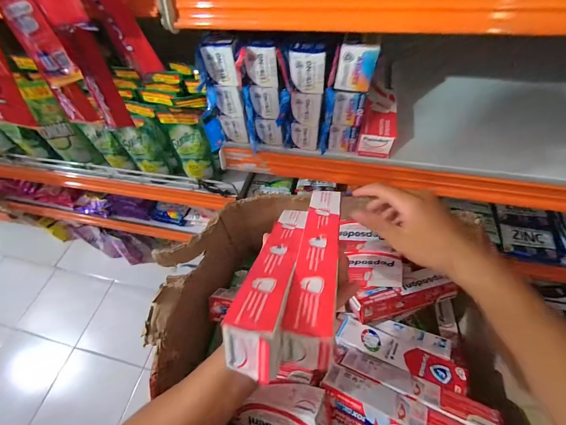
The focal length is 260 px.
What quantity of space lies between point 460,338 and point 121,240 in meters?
1.021

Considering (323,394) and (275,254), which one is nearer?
(275,254)

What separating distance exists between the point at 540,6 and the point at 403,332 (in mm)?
374

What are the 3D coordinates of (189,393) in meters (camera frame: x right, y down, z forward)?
(-0.095, 0.183, 0.263)

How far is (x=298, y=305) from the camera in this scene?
20.1 cm

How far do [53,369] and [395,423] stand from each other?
164.1 centimetres

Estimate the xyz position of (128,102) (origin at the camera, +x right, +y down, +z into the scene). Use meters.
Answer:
(-0.270, -0.192, 0.457)

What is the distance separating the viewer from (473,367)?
0.410 meters

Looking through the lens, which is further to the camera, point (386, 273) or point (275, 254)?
point (386, 273)

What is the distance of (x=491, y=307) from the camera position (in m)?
0.246

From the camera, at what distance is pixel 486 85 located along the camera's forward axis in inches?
21.36

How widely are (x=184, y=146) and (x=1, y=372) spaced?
1.376m

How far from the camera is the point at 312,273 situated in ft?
0.745

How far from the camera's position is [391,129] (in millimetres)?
336

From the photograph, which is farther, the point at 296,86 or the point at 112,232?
the point at 112,232

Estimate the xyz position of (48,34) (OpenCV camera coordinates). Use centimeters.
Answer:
(-19.4, -14.7, 21.5)

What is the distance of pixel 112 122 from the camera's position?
329mm

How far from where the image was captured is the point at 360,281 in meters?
0.412

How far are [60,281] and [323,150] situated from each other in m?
1.560

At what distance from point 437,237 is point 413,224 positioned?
25 millimetres

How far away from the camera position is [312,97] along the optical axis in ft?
1.014

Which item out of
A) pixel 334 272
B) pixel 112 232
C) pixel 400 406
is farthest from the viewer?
pixel 112 232

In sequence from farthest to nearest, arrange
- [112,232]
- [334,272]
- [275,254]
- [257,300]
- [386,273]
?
[112,232], [386,273], [275,254], [334,272], [257,300]
